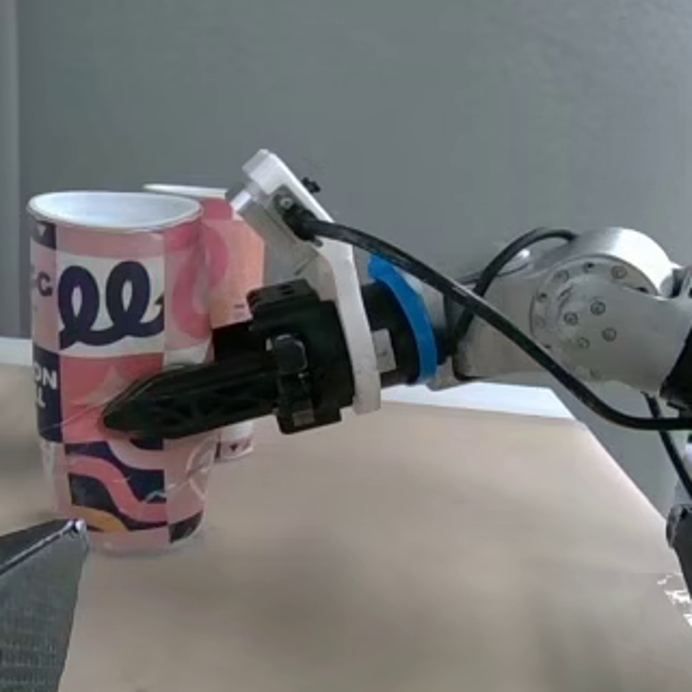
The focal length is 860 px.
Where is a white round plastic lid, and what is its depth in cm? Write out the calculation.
Pixel: (85, 215)
Endpoints: (29, 211), (200, 211)
Apparent size = 200 - 29 = 171 px
Physical size ≈ 6.7 cm
Depth = focal length · physical size / apparent size = 860 · 6.7 / 171 = 33.7 cm
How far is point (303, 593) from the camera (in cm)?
35.5
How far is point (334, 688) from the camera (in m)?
0.294
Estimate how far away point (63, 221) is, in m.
0.326
